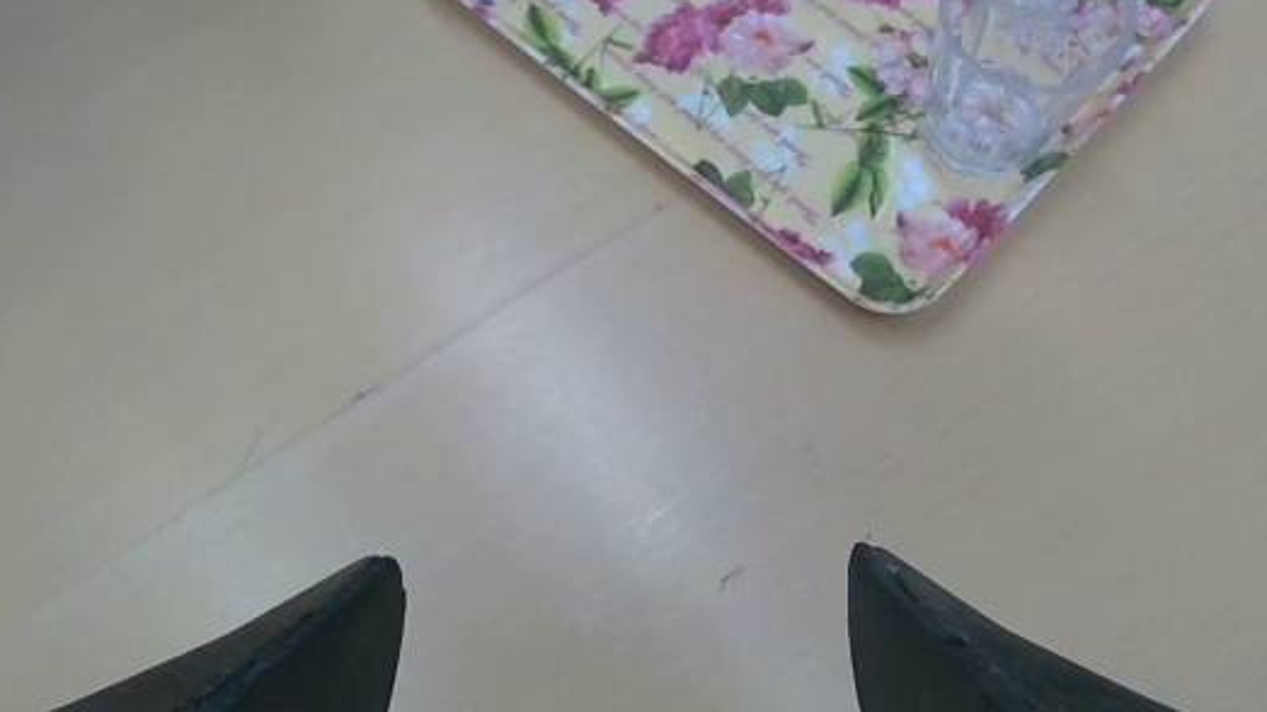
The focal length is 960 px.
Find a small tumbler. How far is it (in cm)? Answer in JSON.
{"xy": [1021, 61], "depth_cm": 38.4}
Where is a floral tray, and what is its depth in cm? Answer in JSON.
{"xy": [774, 78], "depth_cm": 39.5}
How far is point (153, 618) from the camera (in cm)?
35.0
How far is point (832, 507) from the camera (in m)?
0.345
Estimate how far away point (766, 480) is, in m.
0.350
